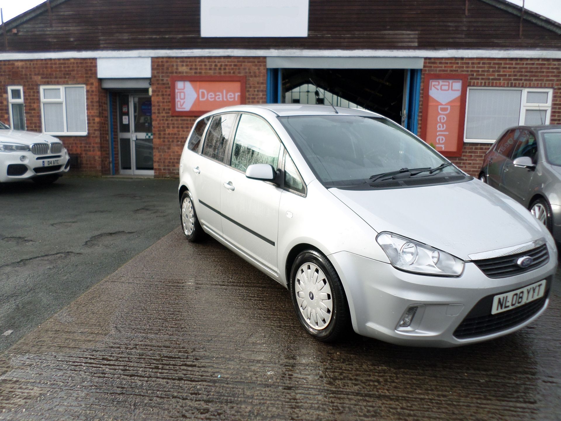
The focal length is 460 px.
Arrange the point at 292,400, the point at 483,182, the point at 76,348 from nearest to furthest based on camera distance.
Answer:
the point at 292,400 < the point at 76,348 < the point at 483,182

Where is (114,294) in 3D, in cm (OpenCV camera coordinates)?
(-146, 74, 405)

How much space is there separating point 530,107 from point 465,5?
9.78 feet

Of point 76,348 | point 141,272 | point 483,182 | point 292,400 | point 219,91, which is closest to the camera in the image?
point 292,400

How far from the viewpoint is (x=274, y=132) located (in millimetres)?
3850

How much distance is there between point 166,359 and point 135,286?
4.67ft

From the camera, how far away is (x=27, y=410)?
2.44 m

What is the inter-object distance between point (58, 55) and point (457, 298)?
508 inches

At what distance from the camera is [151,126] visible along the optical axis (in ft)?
42.8

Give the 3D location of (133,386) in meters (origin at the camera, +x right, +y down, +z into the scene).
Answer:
(-0.85, 1.02, 2.67)

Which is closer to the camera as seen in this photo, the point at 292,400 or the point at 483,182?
the point at 292,400

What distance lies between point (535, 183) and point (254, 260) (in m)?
3.85

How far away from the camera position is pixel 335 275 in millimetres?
2904

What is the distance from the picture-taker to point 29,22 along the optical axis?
12.4 m

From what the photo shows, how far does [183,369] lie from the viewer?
286cm

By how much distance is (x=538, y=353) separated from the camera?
3.08 metres

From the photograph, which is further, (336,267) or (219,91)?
(219,91)

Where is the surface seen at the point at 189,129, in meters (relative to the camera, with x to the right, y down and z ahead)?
(-2.40, -2.14, 12.12)

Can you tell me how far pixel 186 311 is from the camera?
12.2 ft

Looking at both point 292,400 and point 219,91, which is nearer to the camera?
point 292,400

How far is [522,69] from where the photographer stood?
11.2 m

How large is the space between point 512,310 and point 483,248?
461 mm

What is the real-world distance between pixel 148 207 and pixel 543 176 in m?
6.08
